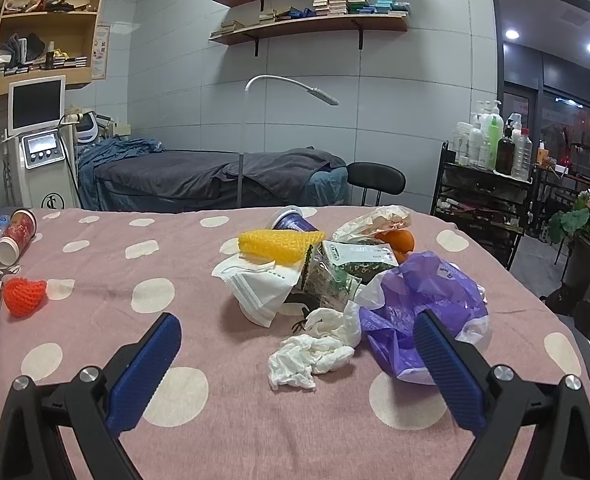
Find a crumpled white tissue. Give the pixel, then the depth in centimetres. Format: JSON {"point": [314, 351], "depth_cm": 24.4}
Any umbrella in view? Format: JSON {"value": false}
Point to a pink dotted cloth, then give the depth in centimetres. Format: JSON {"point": [222, 433], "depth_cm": 17.8}
